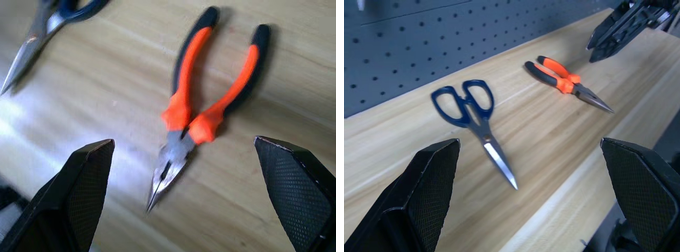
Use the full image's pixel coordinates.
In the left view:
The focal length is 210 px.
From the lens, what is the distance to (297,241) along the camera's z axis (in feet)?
0.230

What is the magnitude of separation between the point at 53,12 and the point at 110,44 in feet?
0.223

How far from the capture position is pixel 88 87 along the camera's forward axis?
191mm

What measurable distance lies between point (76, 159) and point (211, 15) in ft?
0.429

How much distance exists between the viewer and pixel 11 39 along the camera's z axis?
0.695 ft

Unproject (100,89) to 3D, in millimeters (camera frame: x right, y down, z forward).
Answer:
(-58, -32, 188)

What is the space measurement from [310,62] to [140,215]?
0.584 ft

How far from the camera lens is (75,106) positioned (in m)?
0.196

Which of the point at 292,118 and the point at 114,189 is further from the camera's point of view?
the point at 114,189

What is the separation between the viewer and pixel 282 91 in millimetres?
146

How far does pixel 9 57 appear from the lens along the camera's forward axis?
0.214 meters

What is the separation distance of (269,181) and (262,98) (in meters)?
0.079

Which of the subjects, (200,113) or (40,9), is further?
(40,9)

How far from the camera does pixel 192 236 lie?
0.557ft

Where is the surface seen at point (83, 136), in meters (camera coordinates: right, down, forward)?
(-0.077, 0.011, 0.195)

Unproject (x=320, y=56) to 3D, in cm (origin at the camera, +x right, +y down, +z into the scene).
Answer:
(10.6, -4.6, 14.0)

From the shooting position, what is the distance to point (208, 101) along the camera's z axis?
0.159 metres

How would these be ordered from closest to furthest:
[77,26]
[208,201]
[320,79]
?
1. [320,79]
2. [208,201]
3. [77,26]

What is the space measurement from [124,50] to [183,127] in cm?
8.7

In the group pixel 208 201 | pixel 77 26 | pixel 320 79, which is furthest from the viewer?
pixel 77 26

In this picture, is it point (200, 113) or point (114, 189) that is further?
point (114, 189)

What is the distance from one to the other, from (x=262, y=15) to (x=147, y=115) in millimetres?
114

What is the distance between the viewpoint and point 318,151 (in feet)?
0.465
